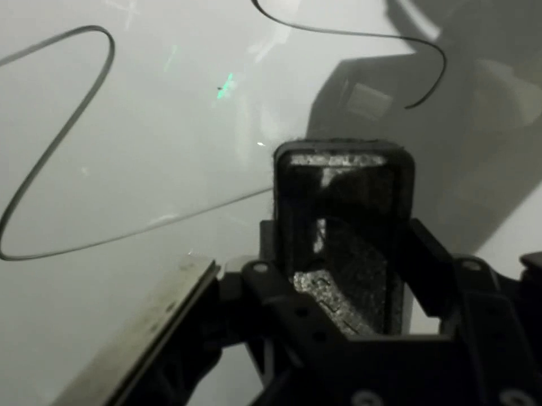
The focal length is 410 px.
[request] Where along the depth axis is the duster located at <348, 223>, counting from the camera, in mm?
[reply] 164
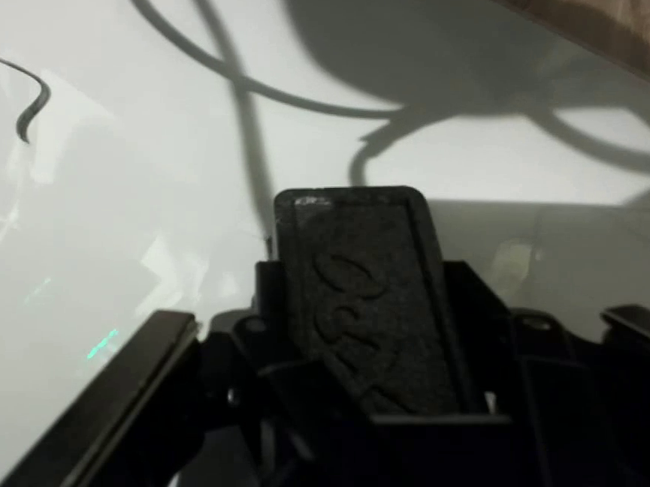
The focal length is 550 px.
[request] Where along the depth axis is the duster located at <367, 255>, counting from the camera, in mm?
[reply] 163
